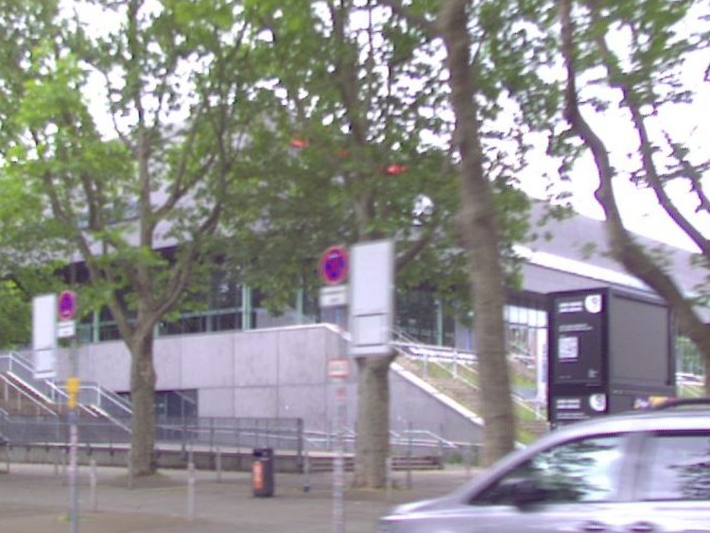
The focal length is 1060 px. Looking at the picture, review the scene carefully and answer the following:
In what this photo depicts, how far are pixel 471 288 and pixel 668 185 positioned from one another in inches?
303

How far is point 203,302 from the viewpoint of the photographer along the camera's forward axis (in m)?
31.9

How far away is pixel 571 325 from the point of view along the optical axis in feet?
129

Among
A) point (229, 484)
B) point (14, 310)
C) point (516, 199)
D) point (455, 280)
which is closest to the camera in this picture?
point (455, 280)

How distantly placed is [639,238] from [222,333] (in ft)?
116

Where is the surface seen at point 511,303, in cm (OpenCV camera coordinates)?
(175, 42, 1221)

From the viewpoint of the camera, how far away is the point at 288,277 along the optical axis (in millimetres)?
27197

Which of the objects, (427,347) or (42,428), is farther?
(42,428)

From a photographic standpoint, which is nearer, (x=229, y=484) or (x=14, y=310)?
(x=229, y=484)

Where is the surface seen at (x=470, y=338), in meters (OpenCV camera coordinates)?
(1.29, 0.80, 12.04)

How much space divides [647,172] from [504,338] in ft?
36.2

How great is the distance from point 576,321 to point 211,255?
1840 cm

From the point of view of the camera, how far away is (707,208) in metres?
21.5

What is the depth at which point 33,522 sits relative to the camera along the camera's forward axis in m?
16.1

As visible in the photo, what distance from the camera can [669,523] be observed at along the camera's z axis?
23.1 ft

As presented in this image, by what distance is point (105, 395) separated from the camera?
48586 mm

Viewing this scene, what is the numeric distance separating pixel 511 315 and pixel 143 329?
53.9 feet

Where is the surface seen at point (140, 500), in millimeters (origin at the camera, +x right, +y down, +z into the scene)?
(-4340, 4573, 20808)

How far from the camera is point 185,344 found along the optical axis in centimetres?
5250

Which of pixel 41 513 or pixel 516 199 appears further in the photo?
pixel 516 199

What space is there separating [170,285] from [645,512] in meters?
22.3

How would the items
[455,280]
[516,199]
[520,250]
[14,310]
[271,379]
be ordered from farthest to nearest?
[271,379] > [14,310] > [520,250] > [516,199] > [455,280]

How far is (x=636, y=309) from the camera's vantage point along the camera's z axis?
40.5m
